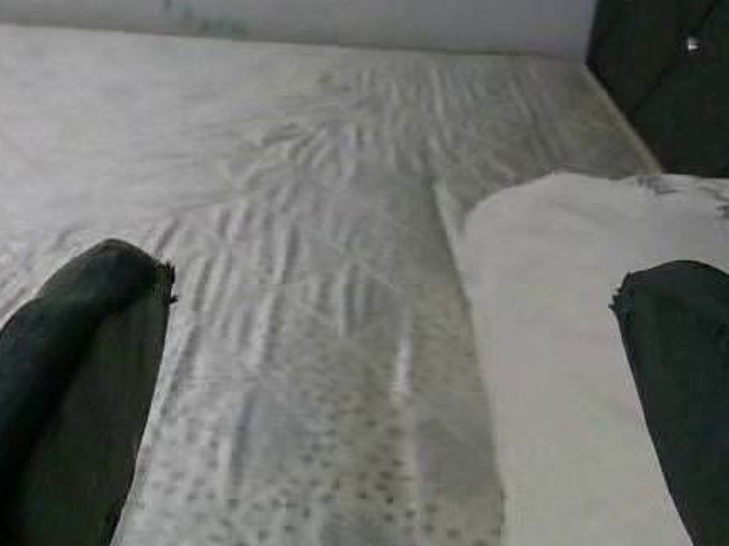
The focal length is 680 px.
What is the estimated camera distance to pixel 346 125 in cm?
102.9

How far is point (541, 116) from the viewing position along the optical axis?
109.4 cm

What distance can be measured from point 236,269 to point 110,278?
2.124ft

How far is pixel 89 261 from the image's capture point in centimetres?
8.4

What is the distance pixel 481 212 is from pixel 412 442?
27.6 cm

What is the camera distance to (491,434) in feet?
1.866

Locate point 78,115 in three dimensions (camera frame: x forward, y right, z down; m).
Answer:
(1.012, -0.438, -0.241)

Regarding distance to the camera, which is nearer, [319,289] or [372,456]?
[372,456]

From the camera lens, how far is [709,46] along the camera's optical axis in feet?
2.817

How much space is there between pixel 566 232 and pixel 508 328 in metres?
0.108

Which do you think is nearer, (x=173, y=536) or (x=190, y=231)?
(x=173, y=536)

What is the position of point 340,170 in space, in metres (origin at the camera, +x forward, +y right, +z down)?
(0.915, -0.034, -0.138)

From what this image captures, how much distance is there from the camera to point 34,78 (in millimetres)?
1120

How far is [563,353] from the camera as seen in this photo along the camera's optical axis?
48.5cm

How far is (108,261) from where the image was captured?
0.276ft

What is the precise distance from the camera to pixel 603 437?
1.353ft

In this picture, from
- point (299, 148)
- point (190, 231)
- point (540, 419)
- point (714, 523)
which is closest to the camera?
point (714, 523)

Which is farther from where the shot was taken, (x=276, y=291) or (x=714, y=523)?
(x=276, y=291)

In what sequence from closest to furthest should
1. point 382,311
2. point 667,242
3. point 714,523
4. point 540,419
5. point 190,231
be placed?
point 714,523 < point 540,419 < point 667,242 < point 382,311 < point 190,231

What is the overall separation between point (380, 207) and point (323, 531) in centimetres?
45.2

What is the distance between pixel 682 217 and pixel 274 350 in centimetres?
36.9

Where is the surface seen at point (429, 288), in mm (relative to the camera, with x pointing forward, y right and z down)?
(722, 68, 16)

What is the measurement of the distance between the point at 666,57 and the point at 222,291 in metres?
0.721
